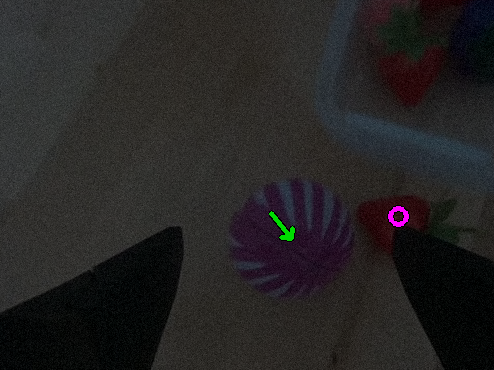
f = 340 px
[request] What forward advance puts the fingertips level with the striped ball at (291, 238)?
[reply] 0.024m.
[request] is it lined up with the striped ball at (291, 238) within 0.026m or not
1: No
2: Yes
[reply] 2
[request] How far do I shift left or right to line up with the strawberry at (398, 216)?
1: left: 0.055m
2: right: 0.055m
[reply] 2
